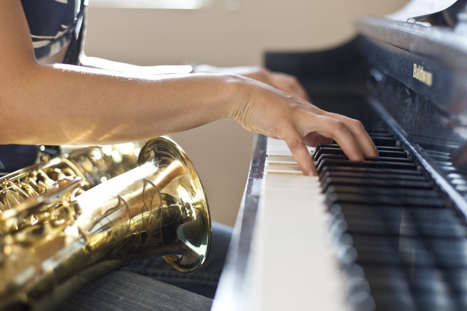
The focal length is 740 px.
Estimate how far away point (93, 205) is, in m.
0.60
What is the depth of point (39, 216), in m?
0.58
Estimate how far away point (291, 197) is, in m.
0.51
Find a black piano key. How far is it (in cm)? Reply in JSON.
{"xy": [400, 220], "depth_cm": 49.6}
